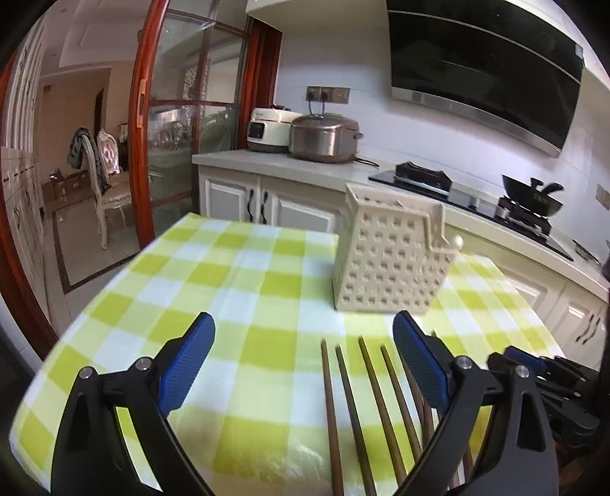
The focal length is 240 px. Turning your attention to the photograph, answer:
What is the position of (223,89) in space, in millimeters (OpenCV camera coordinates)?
(-466, -930, 1062)

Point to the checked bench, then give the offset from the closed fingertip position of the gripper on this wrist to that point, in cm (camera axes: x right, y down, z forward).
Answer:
(244, 290), offset (-8.2, 1.9, 18.3)

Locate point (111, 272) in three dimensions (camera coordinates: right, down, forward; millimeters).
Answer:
(-1459, 158, 1336)

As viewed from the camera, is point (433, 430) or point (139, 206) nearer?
point (433, 430)

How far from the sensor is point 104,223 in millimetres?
1488

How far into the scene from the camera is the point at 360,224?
23.7 centimetres

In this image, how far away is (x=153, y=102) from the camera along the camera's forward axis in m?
0.73

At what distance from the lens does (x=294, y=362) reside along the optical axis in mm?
223

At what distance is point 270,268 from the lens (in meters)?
0.37

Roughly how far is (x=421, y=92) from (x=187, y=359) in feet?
3.80

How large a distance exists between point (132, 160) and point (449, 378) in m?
1.14

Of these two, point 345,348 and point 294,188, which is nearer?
point 345,348

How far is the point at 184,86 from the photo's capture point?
32.94 inches

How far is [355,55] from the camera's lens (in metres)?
0.91

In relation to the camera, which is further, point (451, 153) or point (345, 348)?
point (451, 153)

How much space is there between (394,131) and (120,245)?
2276 mm

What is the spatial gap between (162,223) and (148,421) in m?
1.24

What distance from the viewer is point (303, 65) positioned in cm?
106.3
